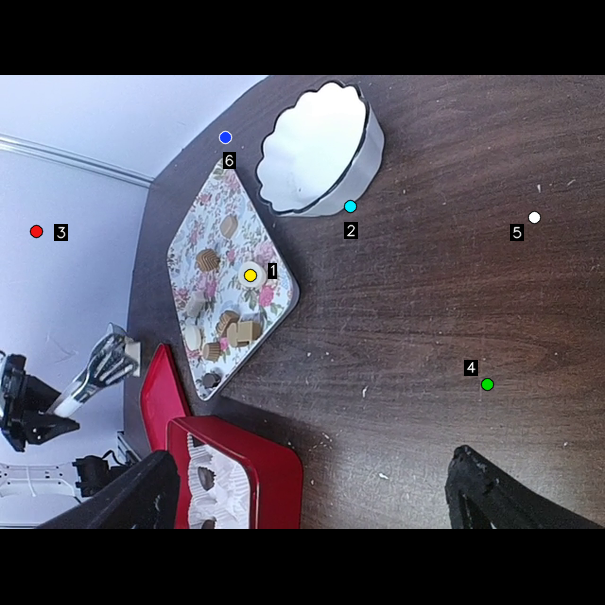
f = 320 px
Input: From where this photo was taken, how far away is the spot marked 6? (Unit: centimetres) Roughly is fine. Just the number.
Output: 49
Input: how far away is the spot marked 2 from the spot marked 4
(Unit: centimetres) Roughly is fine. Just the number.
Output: 19
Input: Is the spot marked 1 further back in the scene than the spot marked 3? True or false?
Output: false
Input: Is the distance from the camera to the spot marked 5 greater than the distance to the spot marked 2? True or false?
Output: false
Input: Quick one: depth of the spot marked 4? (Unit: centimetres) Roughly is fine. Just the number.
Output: 18
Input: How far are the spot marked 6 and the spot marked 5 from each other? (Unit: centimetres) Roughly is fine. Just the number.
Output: 49
